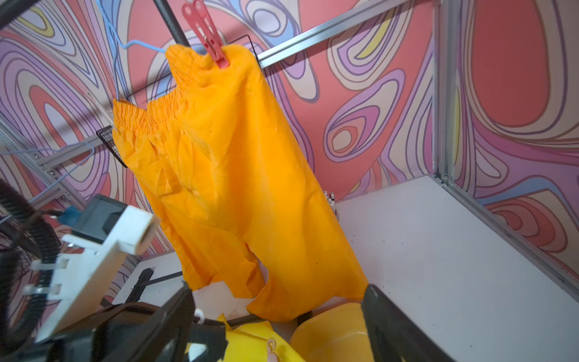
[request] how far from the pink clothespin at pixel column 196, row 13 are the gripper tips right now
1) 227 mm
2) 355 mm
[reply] 1) 227 mm
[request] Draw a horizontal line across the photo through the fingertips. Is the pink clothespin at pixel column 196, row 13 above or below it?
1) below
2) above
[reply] 2) above
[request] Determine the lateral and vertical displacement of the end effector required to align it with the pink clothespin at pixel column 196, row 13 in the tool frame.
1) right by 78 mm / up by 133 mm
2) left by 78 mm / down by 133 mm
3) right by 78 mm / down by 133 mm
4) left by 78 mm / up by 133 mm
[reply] 4) left by 78 mm / up by 133 mm
